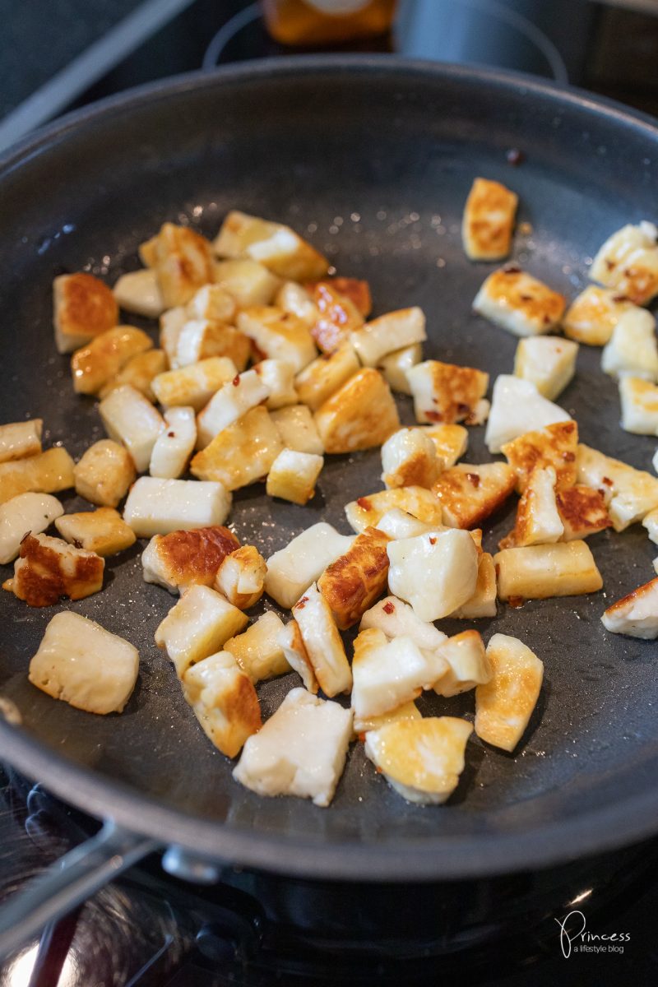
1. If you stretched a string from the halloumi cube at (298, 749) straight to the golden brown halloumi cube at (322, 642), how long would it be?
The vector from the halloumi cube at (298, 749) to the golden brown halloumi cube at (322, 642) has a length of 0.025m.
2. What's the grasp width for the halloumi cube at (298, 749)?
Width-wise, the halloumi cube at (298, 749) comes in at 0.021m.
